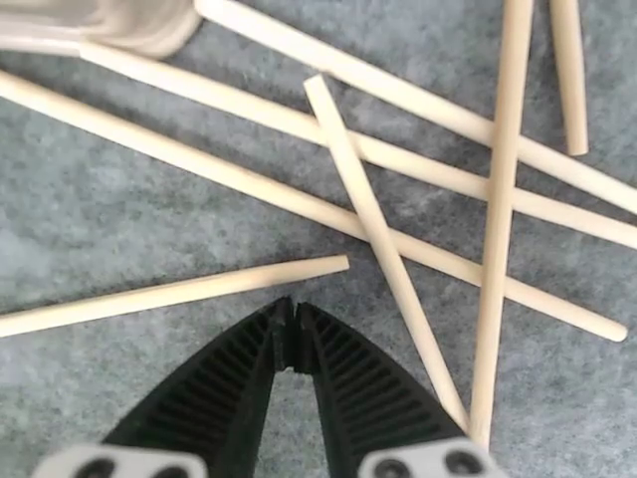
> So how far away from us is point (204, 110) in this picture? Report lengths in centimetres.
about 10.8cm
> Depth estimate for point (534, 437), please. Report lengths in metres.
about 0.140m
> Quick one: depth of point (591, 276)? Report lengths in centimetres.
about 12.8cm
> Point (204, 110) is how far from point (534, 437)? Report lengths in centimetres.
about 13.6cm
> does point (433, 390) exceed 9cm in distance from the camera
yes
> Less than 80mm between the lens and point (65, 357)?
no
